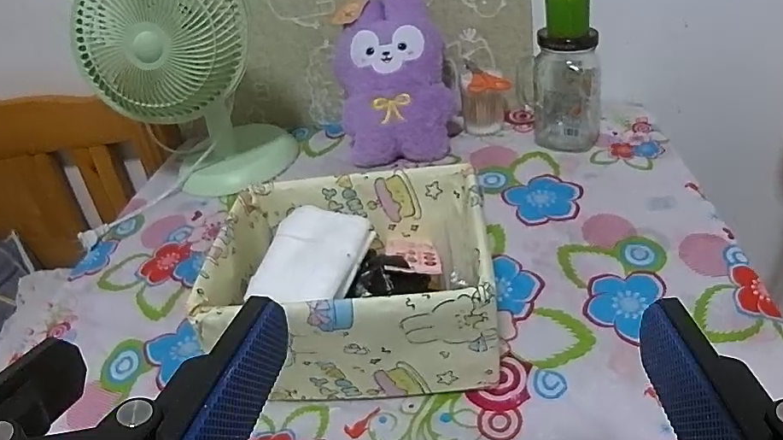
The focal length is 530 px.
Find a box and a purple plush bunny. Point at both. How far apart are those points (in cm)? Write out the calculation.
Box: at (382, 348), depth: about 30.5 cm
Purple plush bunny: at (388, 58), depth: about 61.2 cm
Offset in the image plane: about 24.1 cm
Depth offset = 61.2 - 30.5 = 30.7 cm
Total distance = sqrt(offset in the image plane^2 + depth offset^2) = sqrt(24.1^2 + 30.7^2) = 39.0 cm
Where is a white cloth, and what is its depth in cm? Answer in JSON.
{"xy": [317, 251], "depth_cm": 34.8}
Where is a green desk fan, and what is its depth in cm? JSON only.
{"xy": [160, 16], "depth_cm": 45.5}
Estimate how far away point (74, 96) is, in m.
0.703
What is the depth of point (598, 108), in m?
0.610
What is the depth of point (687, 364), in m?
0.090
